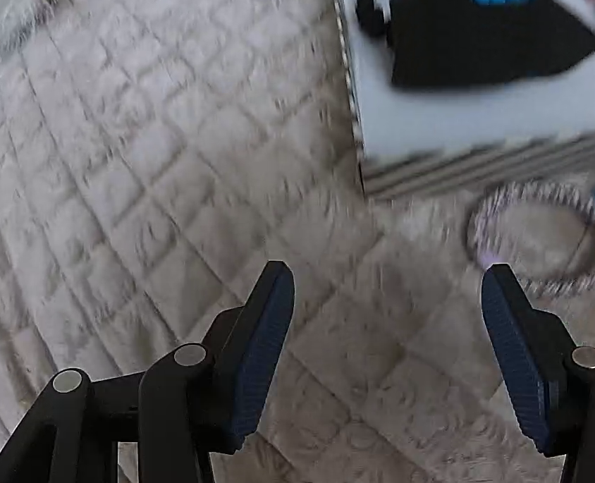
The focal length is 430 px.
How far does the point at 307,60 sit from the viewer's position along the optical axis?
0.22m

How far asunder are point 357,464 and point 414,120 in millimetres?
147

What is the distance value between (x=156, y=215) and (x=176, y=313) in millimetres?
50

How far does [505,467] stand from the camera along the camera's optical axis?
12.7cm

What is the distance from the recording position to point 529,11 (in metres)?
0.15

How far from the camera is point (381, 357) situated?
154mm

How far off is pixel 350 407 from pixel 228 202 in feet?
0.33

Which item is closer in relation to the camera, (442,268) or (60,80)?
(442,268)

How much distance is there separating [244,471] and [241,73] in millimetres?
193

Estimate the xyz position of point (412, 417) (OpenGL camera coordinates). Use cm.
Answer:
(3.8, -6.4, -14.3)

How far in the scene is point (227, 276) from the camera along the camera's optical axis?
0.18 metres

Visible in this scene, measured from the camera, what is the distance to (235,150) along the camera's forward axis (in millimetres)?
205

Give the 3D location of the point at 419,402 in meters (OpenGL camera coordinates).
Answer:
(0.041, -0.059, -0.144)

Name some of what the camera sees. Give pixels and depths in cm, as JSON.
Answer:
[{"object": "striped tray", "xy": [567, 160], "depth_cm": 14.6}, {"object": "black pouch", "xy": [483, 41], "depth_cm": 15.8}, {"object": "quilted cover", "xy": [109, 133], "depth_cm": 22.9}]

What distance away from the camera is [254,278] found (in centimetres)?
17.8

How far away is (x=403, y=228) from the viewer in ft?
0.56

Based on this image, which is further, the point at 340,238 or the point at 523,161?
the point at 340,238

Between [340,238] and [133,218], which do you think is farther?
[133,218]
